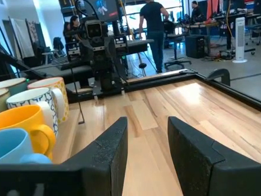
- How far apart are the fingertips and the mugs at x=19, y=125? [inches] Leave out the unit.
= 9.3
